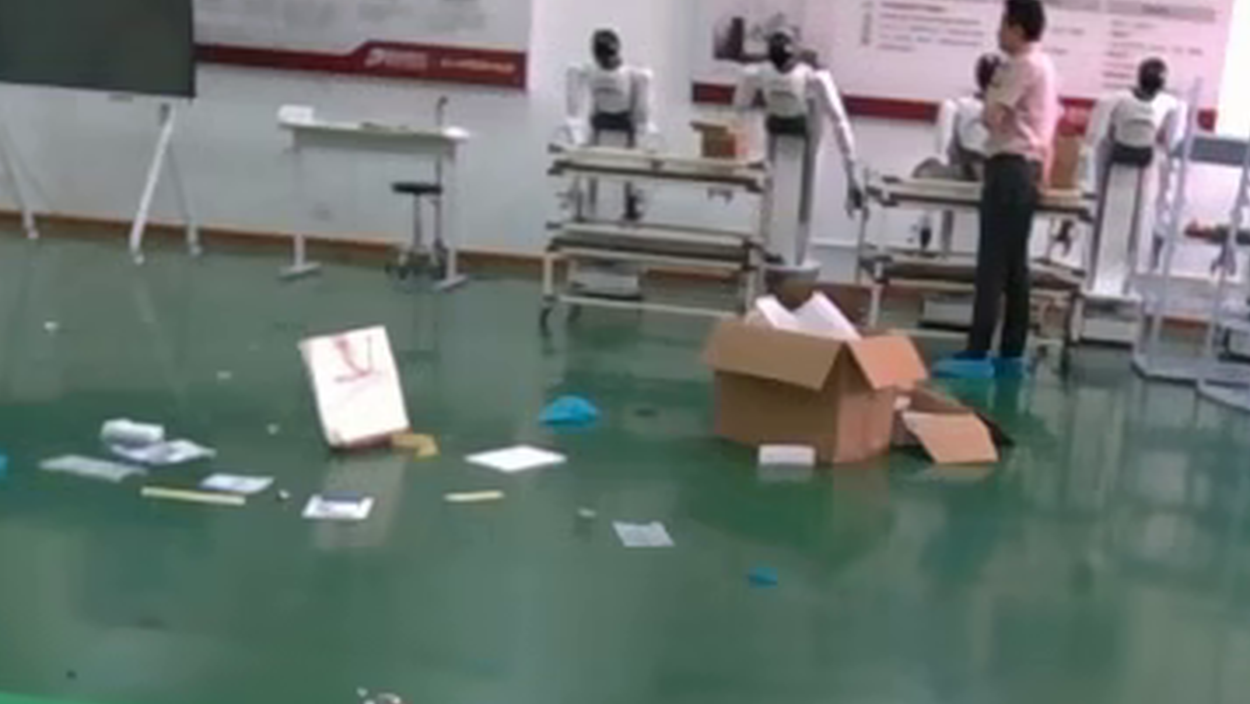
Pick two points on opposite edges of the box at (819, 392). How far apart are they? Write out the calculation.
True size: about 58.4 cm
Edges: (716, 383), (894, 400)
Size in the image = sqrt((894 - 716)^2 + (400 - 383)^2) = 179 px
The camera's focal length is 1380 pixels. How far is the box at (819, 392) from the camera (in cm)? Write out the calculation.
Depth = focal length * true size / size in the image = 1380 * 58.4 / 179 = 450.2 cm
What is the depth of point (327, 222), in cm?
657.4
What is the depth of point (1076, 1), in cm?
563.3
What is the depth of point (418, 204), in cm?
651.8
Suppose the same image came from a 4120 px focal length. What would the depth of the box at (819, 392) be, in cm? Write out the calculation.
Depth = focal length * true size / size in the image = 4120 * 58.4 / 179 = 1344.2 cm
